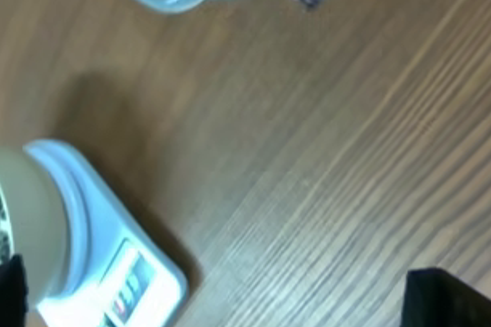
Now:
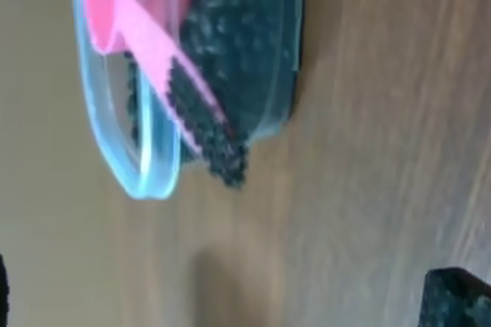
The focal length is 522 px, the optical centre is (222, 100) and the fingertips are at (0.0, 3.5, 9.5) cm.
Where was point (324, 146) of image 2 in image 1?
[269, 15]
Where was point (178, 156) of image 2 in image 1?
out of view
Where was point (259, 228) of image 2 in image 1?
[177, 60]
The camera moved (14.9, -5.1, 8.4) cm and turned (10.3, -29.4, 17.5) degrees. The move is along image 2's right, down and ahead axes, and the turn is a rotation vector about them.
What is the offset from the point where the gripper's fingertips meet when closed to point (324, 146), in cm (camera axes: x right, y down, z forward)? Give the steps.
Same point in image 1: (269, 15)
Lens distortion: small
Corrected for the turn = (269, 15) rotated by (-10.3, 29.4, -17.5) degrees = (553, 45)
Parallax in x = 553 - 324 = 229 px
Pixels from centre = 553 - 222 = 331 px
Depth = (focal length * move right - pixels from centre * move ahead) / parallax = (522 * 14.9 - 331 * 8.4) / 229 = (7777.8 - 2780.4) / 229 = 4997.4 / 229 = 21.8 cm
Right of the camera = (x - centre x) * depth / focal length = (324 - 222) * 21.8 / 522 = 4.3 cm
Down from the camera = (y - centre y) * depth / focal length = (146 - 100) * 21.8 / 522 = 1.9 cm
From the fingertips = (right, down, depth) - fingertips = (4.3, 1.9, 21.8) - (0.0, 3.5, 9.5) = (4.3, -1.6, 12.3) cm
If I closed now, would that point be between the fingertips? no
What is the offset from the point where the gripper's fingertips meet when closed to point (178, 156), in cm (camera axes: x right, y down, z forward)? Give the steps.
Same point in image 1: out of view, so can't triangulate
Depth ≈ 19.4 cm
Right of the camera = (x - centre x) * depth / focal length = (178 - 222) * 19.4 / 522 = -1.6 cm
Down from the camera = (y - centre y) * depth / focal length = (156 - 100) * 19.4 / 522 = 2.1 cm
From the fingertips = (right, down, depth) - fingertips = (-1.6, 2.1, 19.4) - (0.0, 3.5, 9.5) = (-1.6, -1.4, 9.9) cm
If I closed now, would that point be between the fingertips? no
